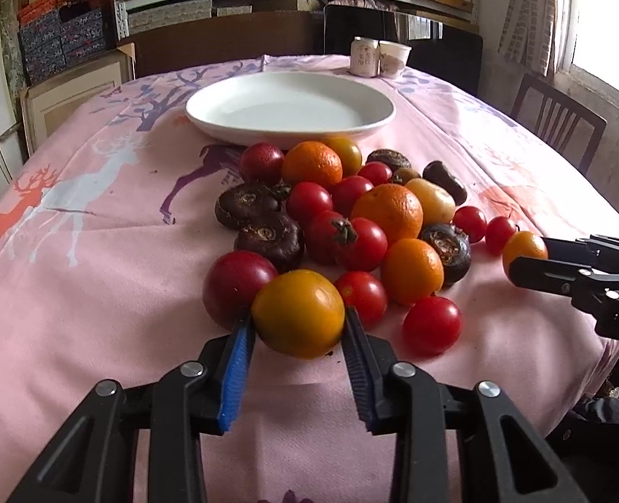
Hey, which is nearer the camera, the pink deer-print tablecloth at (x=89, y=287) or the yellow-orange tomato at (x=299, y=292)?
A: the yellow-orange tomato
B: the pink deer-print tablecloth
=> A
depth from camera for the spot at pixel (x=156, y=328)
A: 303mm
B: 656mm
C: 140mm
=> C
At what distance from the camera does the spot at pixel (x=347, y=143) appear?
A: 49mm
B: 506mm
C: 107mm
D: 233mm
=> D
